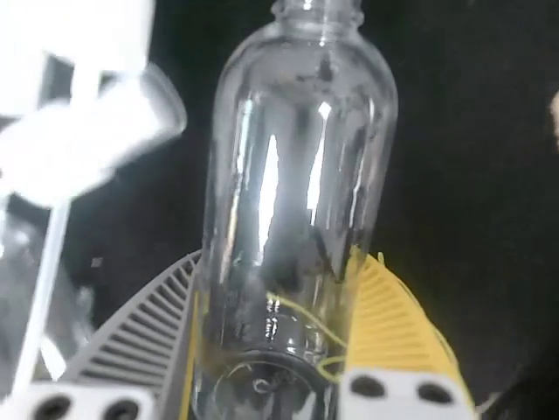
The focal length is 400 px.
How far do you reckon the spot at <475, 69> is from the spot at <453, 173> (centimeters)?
3.1 cm
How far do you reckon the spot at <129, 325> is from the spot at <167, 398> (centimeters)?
2.8 cm
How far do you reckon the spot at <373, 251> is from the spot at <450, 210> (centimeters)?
2.7 cm
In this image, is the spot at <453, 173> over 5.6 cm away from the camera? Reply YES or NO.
YES
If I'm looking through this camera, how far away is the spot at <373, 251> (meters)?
0.130 m
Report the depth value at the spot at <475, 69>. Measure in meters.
0.118 m
